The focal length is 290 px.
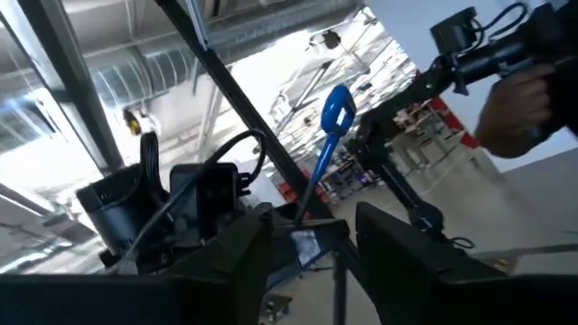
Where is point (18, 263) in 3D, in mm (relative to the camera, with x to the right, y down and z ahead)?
(-3634, 1307, 3863)

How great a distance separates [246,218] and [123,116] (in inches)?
154.44

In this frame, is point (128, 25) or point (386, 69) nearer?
point (128, 25)

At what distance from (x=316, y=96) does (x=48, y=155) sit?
3.854m

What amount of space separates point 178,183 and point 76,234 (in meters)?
5.025

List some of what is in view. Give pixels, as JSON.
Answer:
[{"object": "hex key", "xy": [330, 135]}]

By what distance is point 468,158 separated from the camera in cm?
437.9

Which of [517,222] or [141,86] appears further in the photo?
[141,86]

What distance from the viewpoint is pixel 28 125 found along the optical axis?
2.092 m

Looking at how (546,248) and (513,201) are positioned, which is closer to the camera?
(546,248)

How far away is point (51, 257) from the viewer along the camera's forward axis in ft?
13.395

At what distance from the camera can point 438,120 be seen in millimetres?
4660

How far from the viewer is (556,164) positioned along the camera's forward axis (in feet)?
8.458

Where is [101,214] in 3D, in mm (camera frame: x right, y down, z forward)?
(-160, 42, 245)

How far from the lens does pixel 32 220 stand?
353.8cm

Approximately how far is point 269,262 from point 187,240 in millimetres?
155

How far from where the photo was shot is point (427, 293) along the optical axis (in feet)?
0.201

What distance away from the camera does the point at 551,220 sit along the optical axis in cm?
199.4
